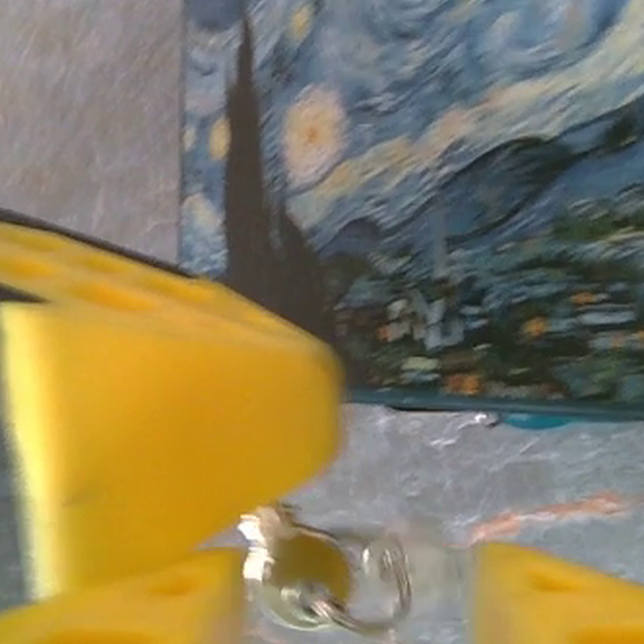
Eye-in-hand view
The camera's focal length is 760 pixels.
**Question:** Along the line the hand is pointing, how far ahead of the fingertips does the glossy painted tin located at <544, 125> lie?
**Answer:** ~2.4 in.

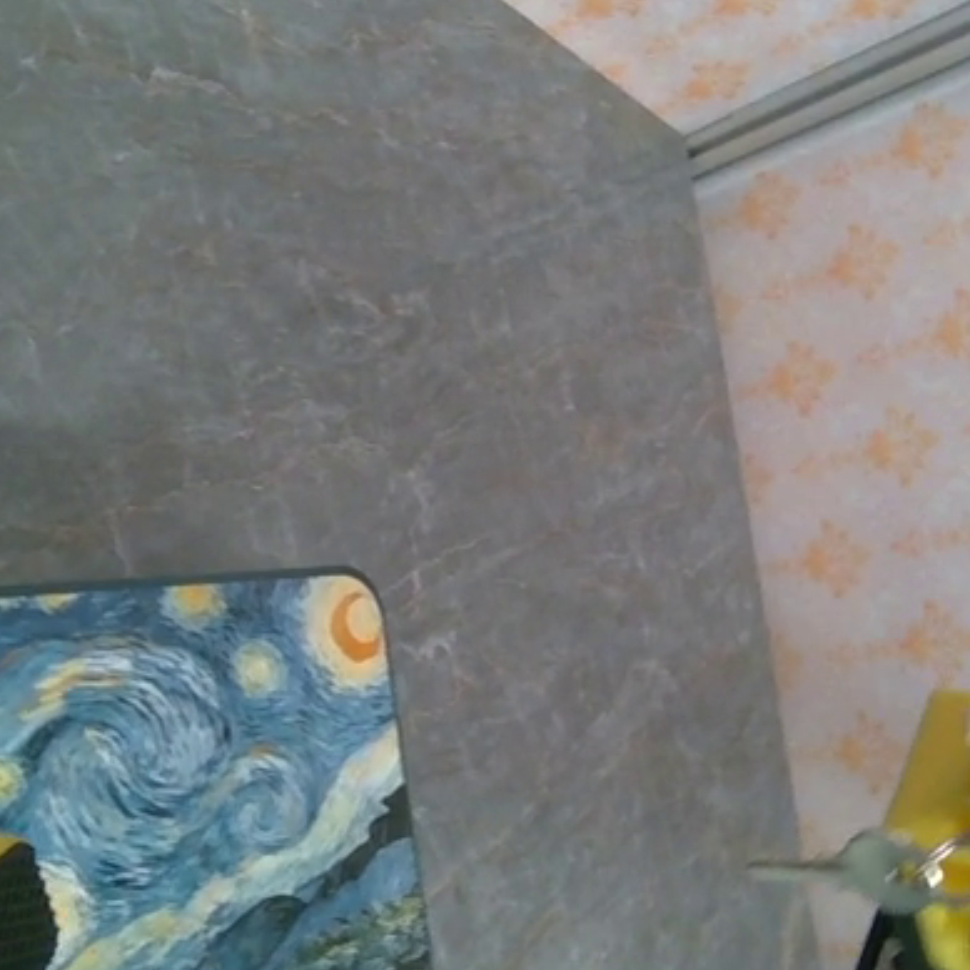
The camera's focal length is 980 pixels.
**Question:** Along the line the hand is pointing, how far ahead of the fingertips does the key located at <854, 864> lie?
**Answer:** ~2.1 in.

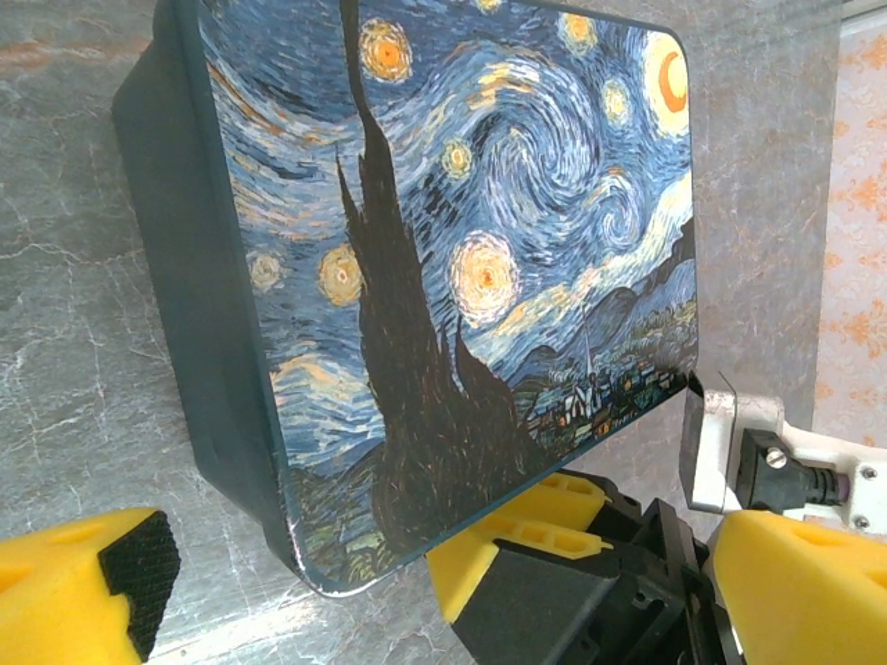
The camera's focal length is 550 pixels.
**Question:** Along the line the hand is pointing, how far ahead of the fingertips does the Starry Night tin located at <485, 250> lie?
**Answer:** ~2.4 in.

